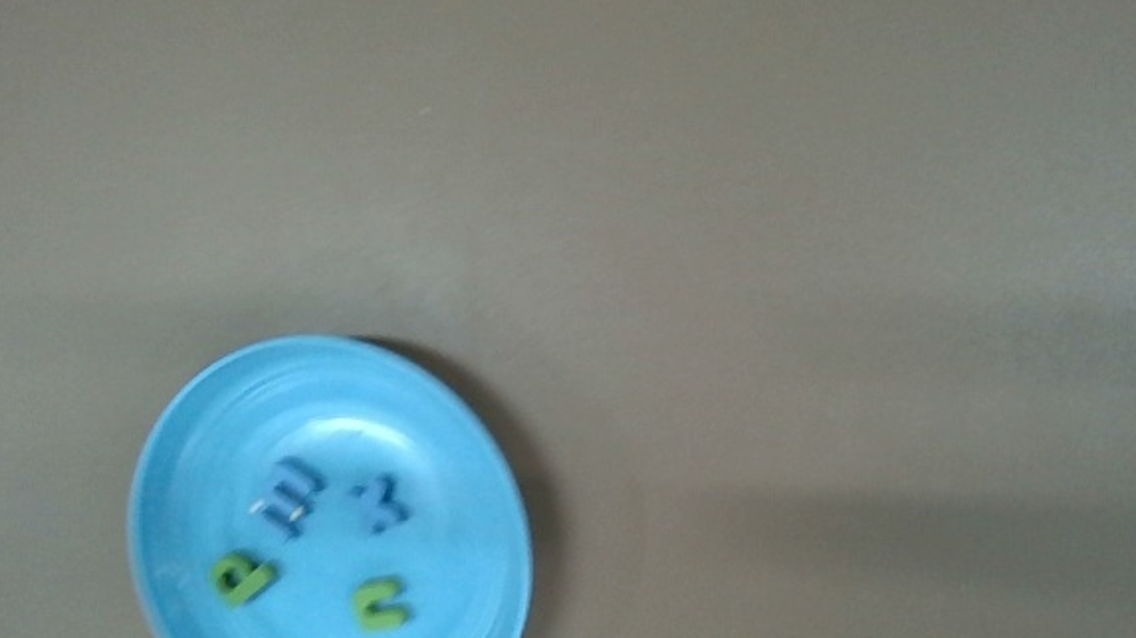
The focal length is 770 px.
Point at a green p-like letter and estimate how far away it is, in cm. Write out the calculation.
Location: (238, 577)
Edge pixels: (218, 593), (257, 562)
Span in the image = sqrt((257 - 218)^2 + (593 - 562)^2) = 50 px
Physical span: about 2.6 cm
Distance = focal length * physical span / span in the image = 770 * 2.6 / 50 = 40.0 cm
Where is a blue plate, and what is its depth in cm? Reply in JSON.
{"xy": [326, 504], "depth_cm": 37.1}
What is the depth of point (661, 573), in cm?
34.9
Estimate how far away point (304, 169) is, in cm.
35.7
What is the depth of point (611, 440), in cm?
34.6
